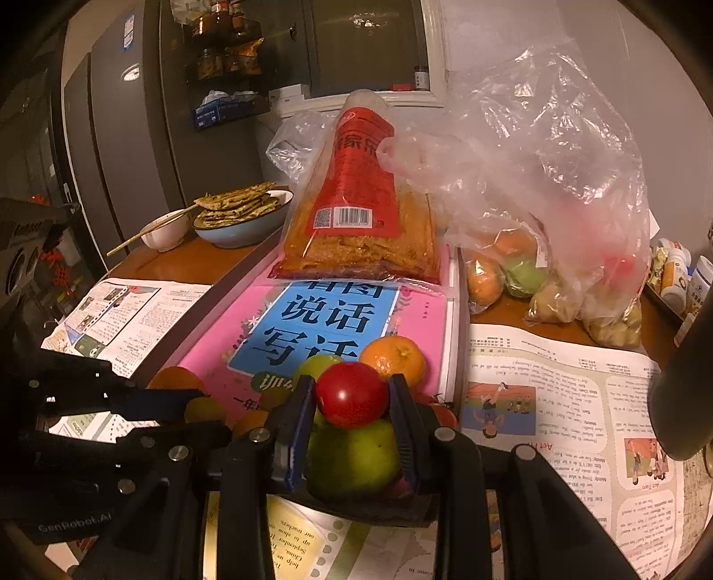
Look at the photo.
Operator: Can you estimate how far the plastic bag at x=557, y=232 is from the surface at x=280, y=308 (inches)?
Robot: Approx. 10.4in.
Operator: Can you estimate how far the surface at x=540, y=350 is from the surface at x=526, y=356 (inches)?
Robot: Approx. 0.8in.
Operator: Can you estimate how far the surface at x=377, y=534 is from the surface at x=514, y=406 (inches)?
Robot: Approx. 4.9in.
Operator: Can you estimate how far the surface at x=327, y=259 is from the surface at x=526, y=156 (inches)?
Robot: Approx. 8.2in.
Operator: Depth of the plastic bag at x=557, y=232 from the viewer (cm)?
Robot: Approx. 17.9cm.
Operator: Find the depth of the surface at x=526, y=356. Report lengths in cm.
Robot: Approx. 19.2cm.
